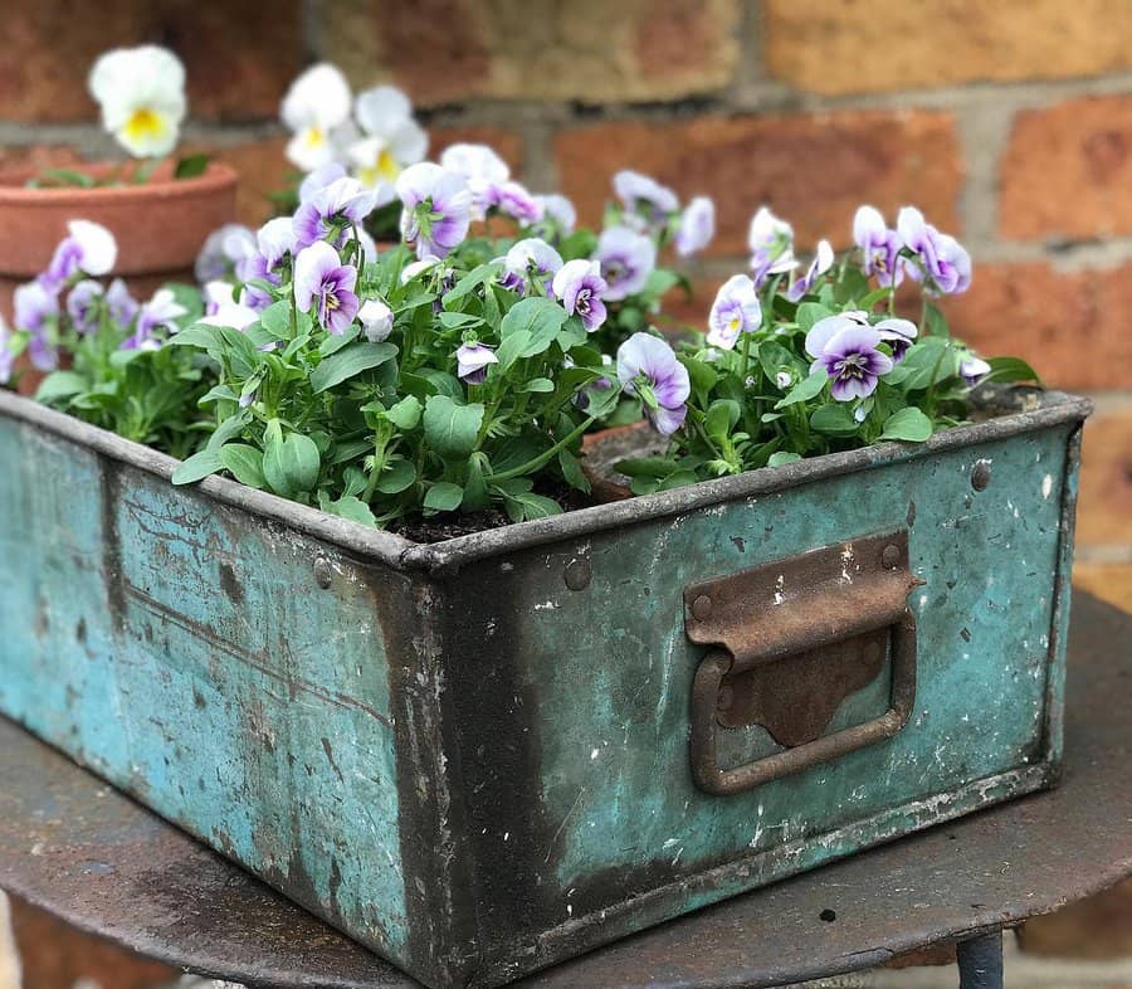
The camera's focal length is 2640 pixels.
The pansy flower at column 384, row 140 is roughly 3.6 centimetres across.
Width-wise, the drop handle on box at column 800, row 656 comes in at 8.5 centimetres.
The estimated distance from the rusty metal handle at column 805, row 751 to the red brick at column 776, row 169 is 47.4 centimetres.
